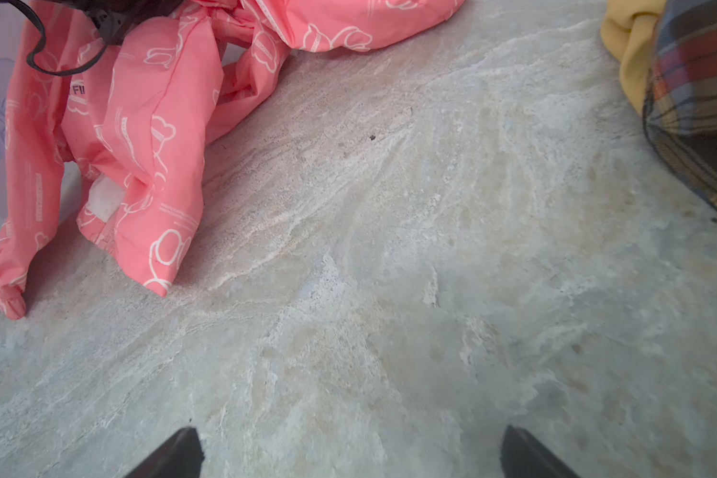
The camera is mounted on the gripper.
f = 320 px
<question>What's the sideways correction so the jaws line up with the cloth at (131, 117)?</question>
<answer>left: 16.8 centimetres</answer>
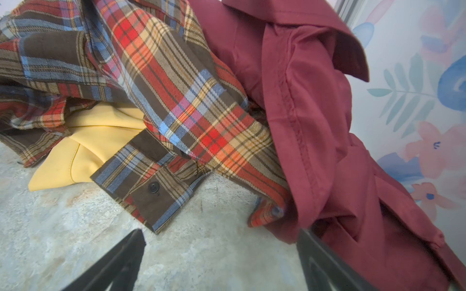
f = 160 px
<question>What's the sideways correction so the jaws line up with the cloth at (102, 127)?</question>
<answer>left: 16.0 centimetres</answer>
